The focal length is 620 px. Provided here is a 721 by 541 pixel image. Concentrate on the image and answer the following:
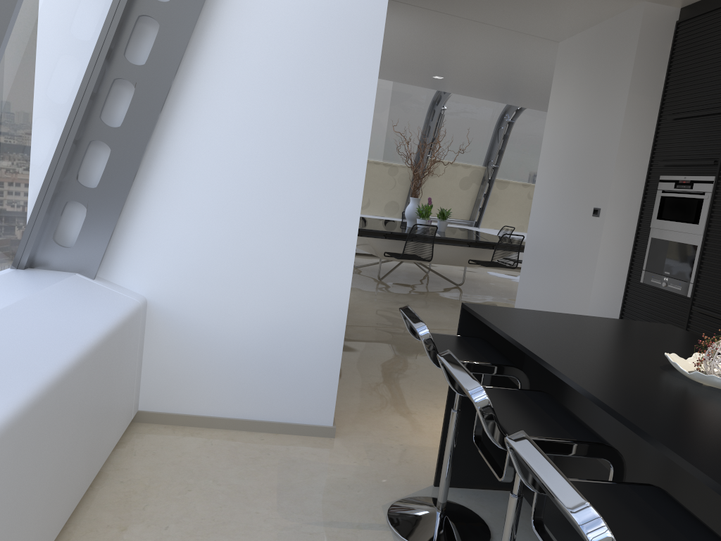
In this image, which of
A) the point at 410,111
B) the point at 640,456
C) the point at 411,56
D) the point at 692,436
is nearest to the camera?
the point at 692,436

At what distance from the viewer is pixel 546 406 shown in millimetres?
1829

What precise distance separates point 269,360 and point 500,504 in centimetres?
128

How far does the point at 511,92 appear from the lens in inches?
362

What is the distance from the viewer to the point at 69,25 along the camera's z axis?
7.53ft

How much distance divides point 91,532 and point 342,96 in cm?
210

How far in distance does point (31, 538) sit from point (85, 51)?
6.00 feet

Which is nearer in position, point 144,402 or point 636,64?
point 144,402

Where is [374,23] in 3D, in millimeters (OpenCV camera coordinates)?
(68, -1165, 2947)

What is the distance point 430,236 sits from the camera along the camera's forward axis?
8.02 meters

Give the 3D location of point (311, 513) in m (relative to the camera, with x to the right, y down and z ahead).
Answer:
(-0.19, 0.96, 2.48)

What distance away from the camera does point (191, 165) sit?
2955mm

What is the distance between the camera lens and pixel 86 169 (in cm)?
291

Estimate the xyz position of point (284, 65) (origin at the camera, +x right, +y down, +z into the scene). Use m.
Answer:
(-0.36, -0.96, 2.93)

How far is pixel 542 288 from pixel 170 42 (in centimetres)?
415

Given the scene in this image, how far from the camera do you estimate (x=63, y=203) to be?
9.29ft

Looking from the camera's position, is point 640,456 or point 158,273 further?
point 158,273

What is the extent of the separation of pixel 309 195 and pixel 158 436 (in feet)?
4.47

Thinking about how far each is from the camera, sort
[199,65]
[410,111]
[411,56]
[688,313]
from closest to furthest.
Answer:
[199,65] < [688,313] < [411,56] < [410,111]

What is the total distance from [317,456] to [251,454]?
12.4 inches

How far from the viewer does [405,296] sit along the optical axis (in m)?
7.70

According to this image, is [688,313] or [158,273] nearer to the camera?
[158,273]

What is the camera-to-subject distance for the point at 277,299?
3.10 metres
